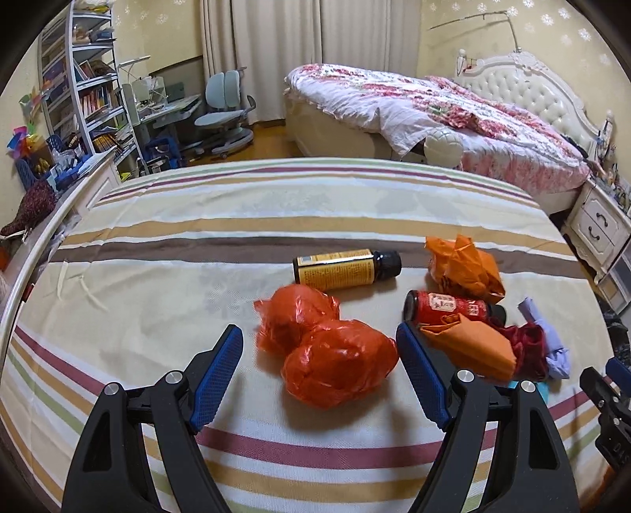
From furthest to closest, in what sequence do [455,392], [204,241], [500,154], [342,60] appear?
1. [342,60]
2. [500,154]
3. [204,241]
4. [455,392]

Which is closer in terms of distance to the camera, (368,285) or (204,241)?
(368,285)

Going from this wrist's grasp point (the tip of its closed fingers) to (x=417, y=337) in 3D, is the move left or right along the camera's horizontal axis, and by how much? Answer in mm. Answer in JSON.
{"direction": "right", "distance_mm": 43}

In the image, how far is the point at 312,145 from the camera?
1.456m

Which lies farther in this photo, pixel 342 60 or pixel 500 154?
pixel 342 60

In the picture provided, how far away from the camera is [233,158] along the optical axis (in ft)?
5.975

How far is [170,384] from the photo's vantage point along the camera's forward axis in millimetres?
65

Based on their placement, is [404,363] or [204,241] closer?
[404,363]

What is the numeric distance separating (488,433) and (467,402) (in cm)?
8.2

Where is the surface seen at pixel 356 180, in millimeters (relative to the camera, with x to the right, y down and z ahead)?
(43, -98, 264)

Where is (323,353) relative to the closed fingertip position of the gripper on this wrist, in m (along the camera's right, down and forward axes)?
(0.002, 0.003, -0.032)

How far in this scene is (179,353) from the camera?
0.131 m

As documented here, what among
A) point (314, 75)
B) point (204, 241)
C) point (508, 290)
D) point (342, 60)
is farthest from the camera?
point (342, 60)

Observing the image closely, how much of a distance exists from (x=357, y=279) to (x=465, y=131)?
2.094 ft

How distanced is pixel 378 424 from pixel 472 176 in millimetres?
341

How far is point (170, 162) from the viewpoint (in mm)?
1388

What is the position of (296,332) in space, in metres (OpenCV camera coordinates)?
(-0.011, 0.032, 0.114)

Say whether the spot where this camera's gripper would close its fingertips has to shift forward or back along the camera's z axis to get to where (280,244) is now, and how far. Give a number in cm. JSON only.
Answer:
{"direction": "forward", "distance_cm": 6.5}

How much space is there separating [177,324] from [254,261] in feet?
0.250

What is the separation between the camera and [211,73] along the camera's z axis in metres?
1.678

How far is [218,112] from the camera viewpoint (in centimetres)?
186.4

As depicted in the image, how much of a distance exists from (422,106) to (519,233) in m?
0.486

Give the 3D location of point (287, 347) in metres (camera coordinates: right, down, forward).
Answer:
(-0.016, 0.042, 0.117)

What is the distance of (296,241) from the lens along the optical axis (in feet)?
0.647

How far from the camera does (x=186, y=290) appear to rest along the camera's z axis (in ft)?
0.544

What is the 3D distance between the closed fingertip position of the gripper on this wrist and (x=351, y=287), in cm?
4.5

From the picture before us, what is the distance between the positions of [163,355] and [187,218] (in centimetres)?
15.1
